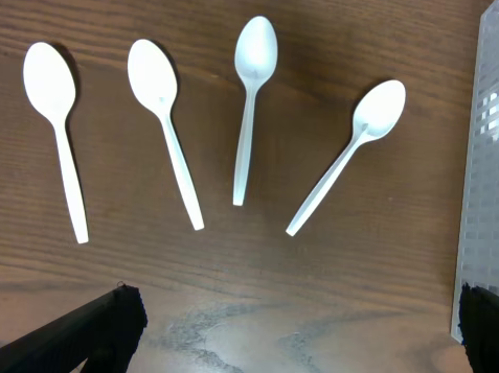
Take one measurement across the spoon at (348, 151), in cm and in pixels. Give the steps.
Real span ≈ 16.9 cm
Endpoints: (288, 232), (400, 82)
Span in the image = √((400 - 288)² + (232 - 82)²) = 187 px
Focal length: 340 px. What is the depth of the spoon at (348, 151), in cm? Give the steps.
Depth = focal length · real span / span in the image = 340 · 16.9 / 187 = 30.7 cm
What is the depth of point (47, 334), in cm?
6.5
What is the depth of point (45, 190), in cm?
27.9
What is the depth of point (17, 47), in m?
0.293
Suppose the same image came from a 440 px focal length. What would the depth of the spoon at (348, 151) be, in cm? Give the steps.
Depth = focal length · real span / span in the image = 440 · 16.9 / 187 = 39.8 cm
